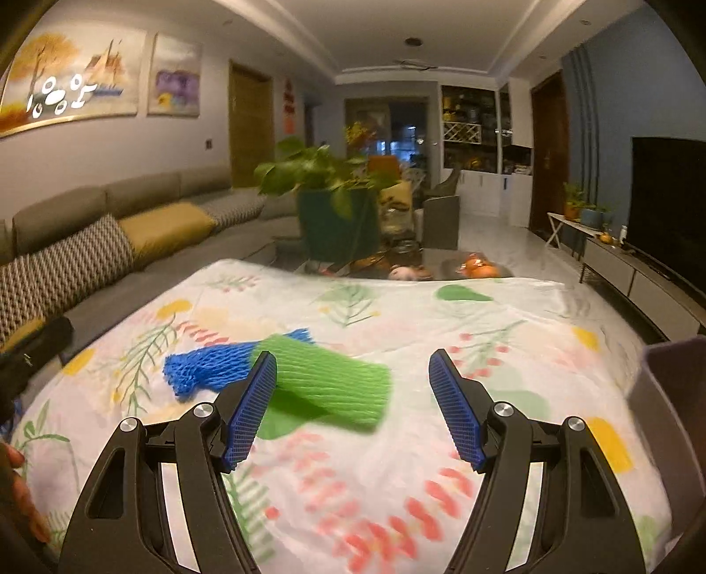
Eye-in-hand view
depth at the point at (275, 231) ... 1.6 metres.
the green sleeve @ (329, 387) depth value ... 0.2 metres.
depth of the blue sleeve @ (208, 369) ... 0.2 metres.
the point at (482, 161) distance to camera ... 3.9 metres.
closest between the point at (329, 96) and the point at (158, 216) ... The point at (158, 216).
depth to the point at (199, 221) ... 1.5 metres.
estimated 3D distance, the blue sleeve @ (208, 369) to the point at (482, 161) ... 5.0 metres.
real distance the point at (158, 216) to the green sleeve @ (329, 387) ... 1.7 metres.
